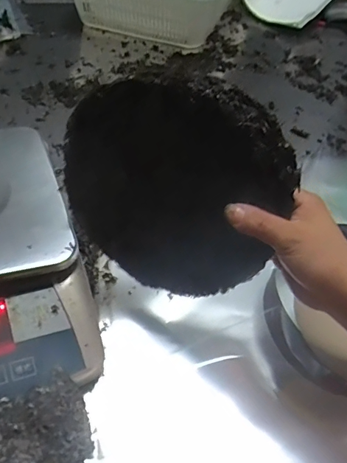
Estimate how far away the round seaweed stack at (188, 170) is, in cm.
38.2
